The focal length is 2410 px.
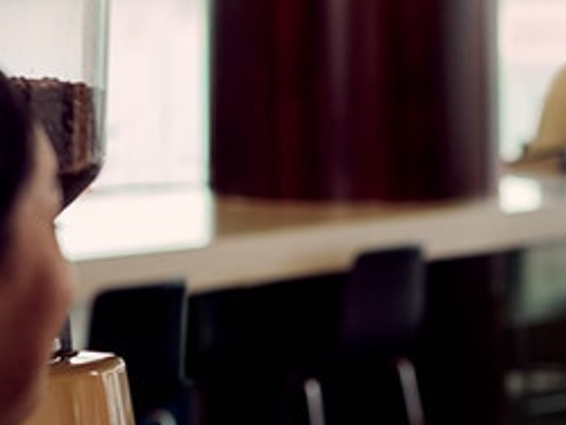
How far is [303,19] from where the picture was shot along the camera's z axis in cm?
683

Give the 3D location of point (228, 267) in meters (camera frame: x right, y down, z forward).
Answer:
(-0.13, 0.13, 5.86)

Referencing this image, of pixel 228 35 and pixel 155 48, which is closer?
pixel 228 35

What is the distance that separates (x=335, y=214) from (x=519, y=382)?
1.17 meters

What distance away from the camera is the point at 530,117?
902cm

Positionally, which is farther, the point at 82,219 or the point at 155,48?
the point at 155,48

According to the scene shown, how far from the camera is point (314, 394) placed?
5947mm

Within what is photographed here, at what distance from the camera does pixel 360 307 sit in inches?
236

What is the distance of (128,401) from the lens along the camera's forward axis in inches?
81.8

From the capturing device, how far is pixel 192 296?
5925 mm

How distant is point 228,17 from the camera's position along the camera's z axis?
6977mm

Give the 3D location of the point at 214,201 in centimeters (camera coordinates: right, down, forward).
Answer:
(-20, -3, 710)

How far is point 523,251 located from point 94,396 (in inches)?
217

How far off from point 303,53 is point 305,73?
59 millimetres

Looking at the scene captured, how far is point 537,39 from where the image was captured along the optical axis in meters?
9.16

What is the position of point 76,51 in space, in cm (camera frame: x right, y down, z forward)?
(-19, -15, 230)

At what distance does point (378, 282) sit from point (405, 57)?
1015 millimetres

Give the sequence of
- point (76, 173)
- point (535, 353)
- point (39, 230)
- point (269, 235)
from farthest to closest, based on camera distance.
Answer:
point (535, 353)
point (269, 235)
point (76, 173)
point (39, 230)

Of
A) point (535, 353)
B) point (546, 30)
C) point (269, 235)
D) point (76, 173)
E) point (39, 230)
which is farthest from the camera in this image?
point (546, 30)

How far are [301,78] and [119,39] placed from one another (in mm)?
3124

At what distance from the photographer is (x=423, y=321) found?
670 centimetres

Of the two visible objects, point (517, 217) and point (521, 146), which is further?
point (521, 146)

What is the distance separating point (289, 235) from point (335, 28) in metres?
0.90
